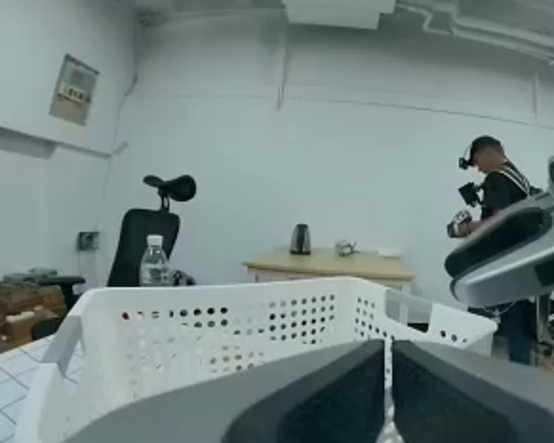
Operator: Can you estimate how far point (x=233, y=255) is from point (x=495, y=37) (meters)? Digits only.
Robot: 3.19
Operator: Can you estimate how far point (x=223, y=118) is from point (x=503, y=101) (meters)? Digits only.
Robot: 2.82
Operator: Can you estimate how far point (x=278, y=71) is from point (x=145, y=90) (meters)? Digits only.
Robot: 1.52
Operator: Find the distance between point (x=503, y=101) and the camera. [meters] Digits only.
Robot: 2.08
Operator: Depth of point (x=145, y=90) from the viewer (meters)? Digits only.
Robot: 3.11
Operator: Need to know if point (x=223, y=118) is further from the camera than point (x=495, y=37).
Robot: Yes.
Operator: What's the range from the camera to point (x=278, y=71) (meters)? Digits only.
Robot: 2.70
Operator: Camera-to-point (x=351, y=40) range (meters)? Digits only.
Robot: 2.49
